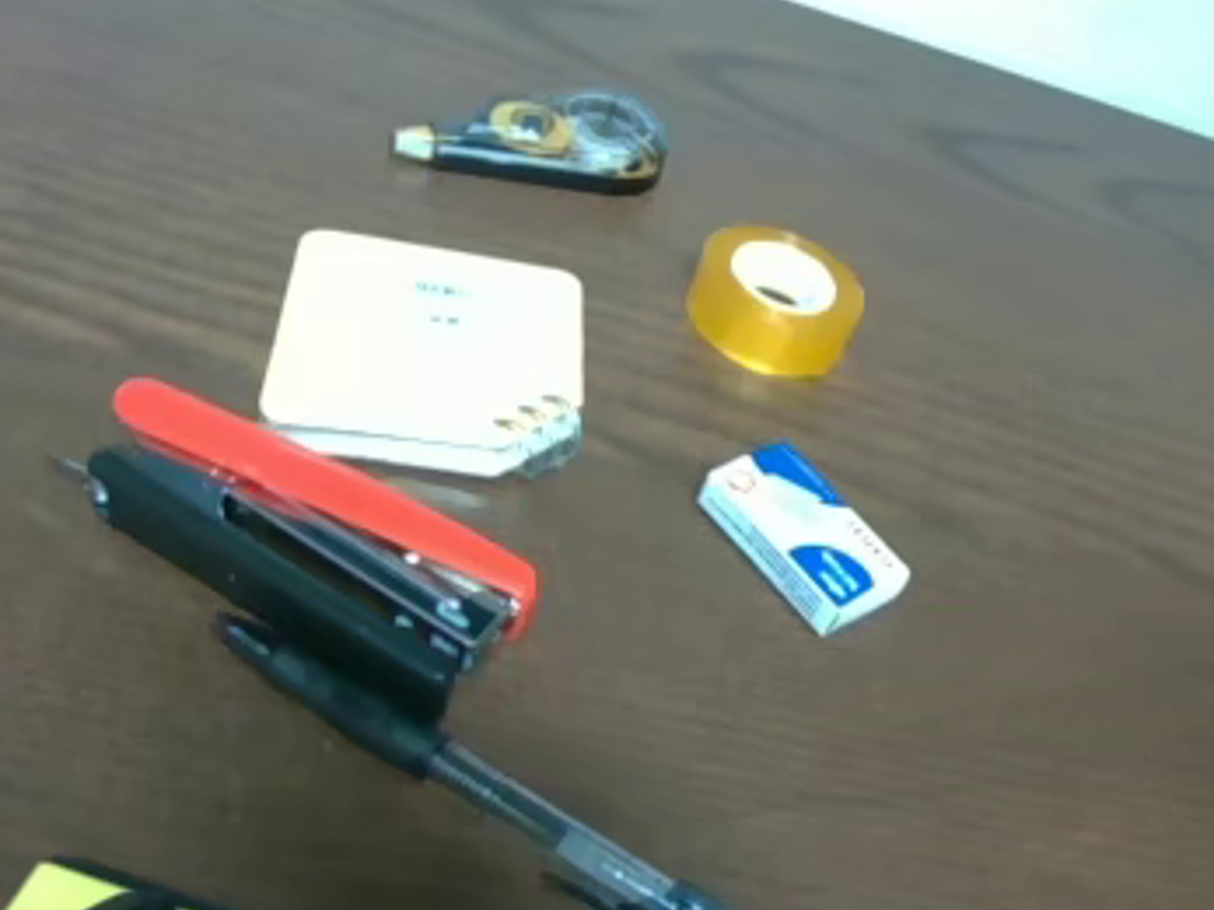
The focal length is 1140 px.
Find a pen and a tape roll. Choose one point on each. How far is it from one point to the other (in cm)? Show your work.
Pen: at (652, 904), depth ≈ 22.7 cm
Tape roll: at (778, 299), depth ≈ 35.8 cm
Offset in the image plane ≈ 15.4 cm
Depth offset = 35.8 − 22.7 = 13.1 cm
Distance = √(offset in the image plane² + depth offset²) = √(15.4² + 13.1²) = 20.2 cm
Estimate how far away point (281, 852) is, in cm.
22.0
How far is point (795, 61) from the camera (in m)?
0.520
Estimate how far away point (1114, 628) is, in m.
0.334
